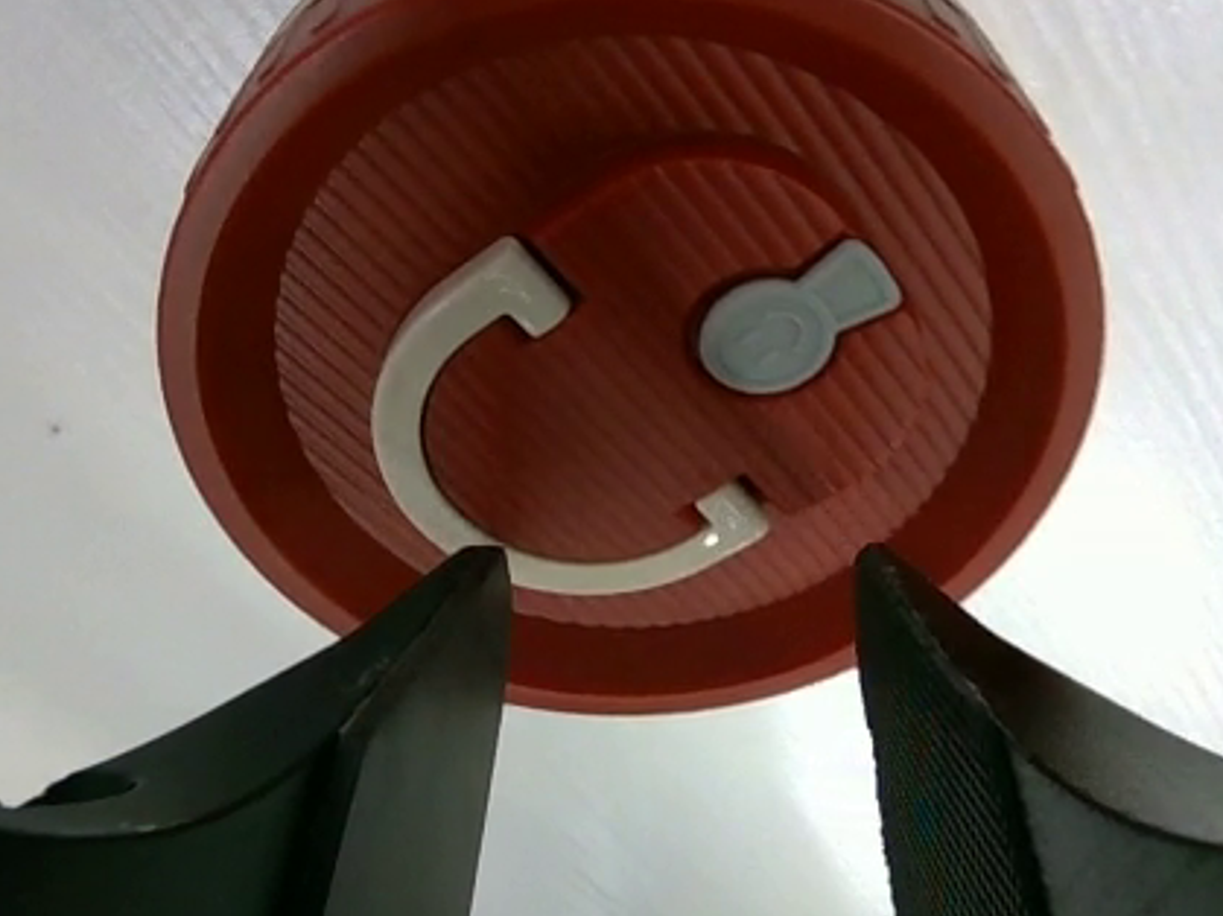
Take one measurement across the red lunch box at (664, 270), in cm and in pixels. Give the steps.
Physical span ≈ 11.3 cm
Opposite edges: (243, 551), (994, 51)
Span in the image = √((994 - 243)² + (551 - 51)²) = 902 px
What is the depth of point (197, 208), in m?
0.126
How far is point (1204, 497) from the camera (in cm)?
23.3
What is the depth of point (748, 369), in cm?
13.9
